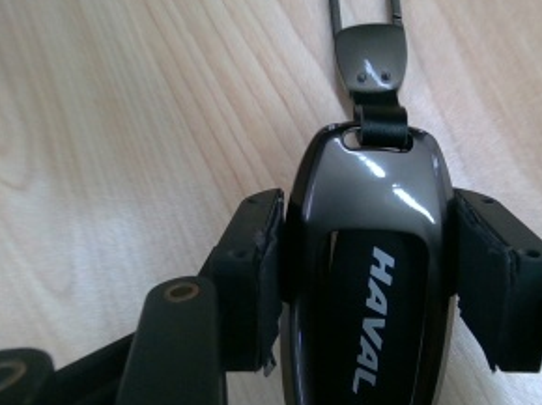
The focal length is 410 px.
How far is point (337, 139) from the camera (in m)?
0.087
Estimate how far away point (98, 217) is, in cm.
12.5
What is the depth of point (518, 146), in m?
0.121
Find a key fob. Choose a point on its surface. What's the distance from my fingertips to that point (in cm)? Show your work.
Where the fingertips would meet: pixel (364, 221), depth: about 11.2 cm
Key fob: pixel (367, 286), depth: about 8.4 cm
Forward = object depth - fingertip depth = 8.4 - 11.2 = -2.8 cm
Right of the fingertips: about -0.2 cm
Down from the fingertips: about 1.2 cm
Total distance = sqrt(forward^2 + right^2 + down^2) = sqrt((-2.8)^2 + (-0.2)^2 + 1.2^2) = 3.1 cm
